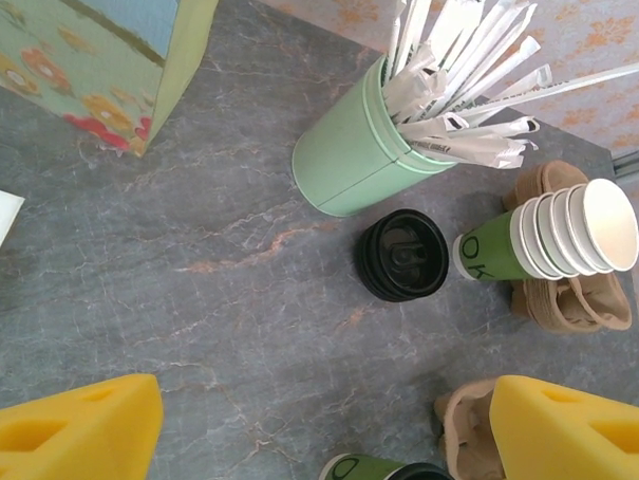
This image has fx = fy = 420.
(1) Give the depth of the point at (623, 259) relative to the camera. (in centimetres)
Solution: Roughly 37.9 cm
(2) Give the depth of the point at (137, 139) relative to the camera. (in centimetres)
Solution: Roughly 33.9 cm
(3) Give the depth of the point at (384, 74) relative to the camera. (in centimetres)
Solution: Roughly 32.8 cm
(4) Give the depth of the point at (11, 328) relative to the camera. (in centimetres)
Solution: Roughly 30.0 cm
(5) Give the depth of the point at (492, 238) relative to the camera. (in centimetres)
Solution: Roughly 46.0 cm
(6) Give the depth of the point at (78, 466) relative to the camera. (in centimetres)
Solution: Roughly 6.4 cm
